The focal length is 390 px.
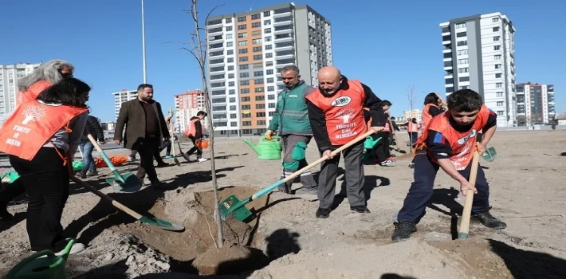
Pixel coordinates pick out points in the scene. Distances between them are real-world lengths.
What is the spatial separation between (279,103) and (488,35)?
72145 mm

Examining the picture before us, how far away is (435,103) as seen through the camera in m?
7.10

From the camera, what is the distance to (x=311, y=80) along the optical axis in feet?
253

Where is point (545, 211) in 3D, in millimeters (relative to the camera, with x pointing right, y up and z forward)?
(2765, -753, 4129)

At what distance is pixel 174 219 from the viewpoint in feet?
15.3

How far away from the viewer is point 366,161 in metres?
9.95

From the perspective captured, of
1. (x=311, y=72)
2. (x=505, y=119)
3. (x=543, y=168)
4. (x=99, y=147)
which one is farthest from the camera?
(x=311, y=72)

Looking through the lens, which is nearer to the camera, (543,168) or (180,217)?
(180,217)

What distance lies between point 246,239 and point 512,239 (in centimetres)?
251

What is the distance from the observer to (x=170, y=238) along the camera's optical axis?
4105 millimetres

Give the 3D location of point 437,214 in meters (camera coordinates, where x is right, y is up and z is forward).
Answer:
(1.58, -0.77, 4.03)

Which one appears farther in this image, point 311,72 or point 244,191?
point 311,72

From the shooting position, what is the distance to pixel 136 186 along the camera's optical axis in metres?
5.08

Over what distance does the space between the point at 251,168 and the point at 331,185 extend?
4.91m

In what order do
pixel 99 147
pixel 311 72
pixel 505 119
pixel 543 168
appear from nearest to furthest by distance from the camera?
pixel 99 147 → pixel 543 168 → pixel 505 119 → pixel 311 72

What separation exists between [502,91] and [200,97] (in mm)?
72589

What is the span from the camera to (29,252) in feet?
11.2

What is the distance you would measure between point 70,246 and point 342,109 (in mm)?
2827

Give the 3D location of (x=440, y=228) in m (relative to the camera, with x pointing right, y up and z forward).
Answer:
(1.41, -0.80, 3.52)

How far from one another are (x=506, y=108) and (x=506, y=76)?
6.06 metres

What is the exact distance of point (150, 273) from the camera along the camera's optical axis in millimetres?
2736

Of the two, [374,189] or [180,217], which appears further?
[374,189]

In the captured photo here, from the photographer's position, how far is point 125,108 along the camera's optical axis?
231 inches
